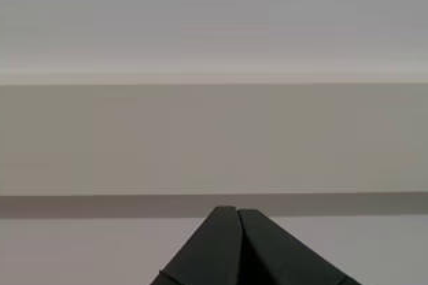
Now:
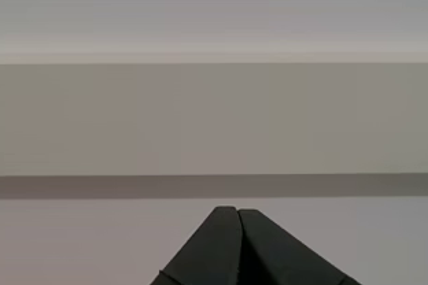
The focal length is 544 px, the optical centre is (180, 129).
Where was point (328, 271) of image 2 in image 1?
on the gripper
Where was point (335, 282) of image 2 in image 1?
on the gripper
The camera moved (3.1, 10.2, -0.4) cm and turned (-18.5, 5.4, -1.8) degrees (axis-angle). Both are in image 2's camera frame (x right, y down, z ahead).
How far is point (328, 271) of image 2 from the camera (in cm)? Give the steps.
In image 1: it moves with the camera, so can't triangulate
Estimated depth ≈ 7.4 cm
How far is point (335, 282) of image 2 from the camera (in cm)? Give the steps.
In image 1: it moves with the camera, so can't triangulate
Estimated depth ≈ 7.0 cm
